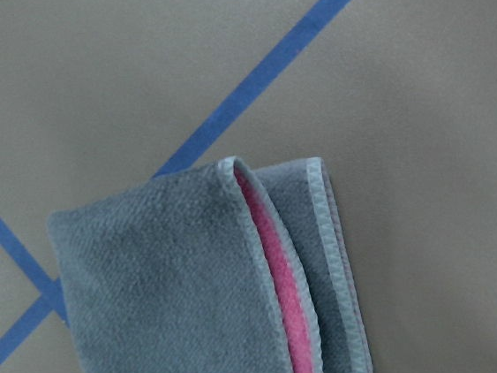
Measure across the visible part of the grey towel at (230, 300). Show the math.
True span ≈ 12.7 cm
Opposite edges: (73, 336), (350, 274)
Apparent span = √((350 - 73)² + (336 - 274)²) = 284 px
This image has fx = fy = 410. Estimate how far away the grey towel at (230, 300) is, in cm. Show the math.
Depth = focal length × true span / apparent span = 410 × 12.7 / 284 = 18.3 cm
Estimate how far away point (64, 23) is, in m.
0.202
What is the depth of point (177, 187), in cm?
15.9
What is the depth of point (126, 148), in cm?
19.8
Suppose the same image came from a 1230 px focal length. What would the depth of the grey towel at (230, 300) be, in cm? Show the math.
Depth = focal length × true span / apparent span = 1230 × 12.7 / 284 = 55.0 cm
